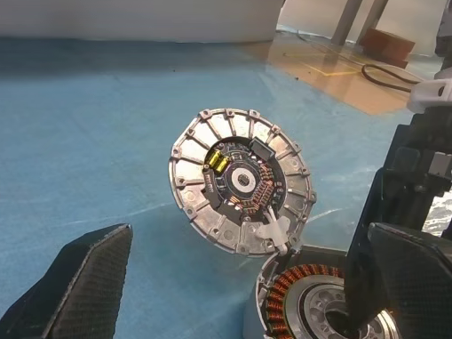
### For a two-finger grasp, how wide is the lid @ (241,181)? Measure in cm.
9.1cm

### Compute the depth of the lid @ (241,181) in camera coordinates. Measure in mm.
206mm, roughly.

